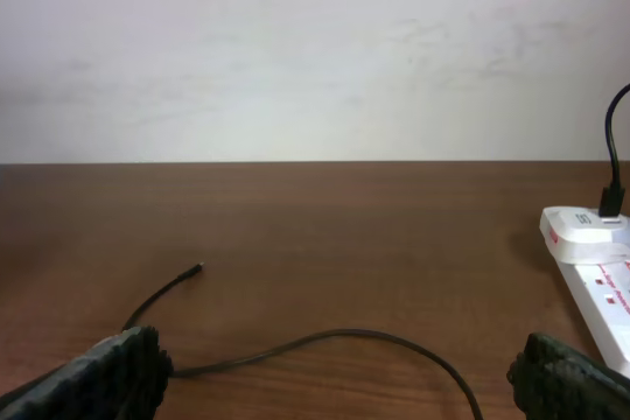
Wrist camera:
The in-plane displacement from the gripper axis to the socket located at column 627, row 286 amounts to 9.1 in right and 4.5 in down.
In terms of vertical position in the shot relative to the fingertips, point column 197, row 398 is further down.
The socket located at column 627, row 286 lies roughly 12.4 in from the fingertips.
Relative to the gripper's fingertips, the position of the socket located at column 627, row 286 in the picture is higher.
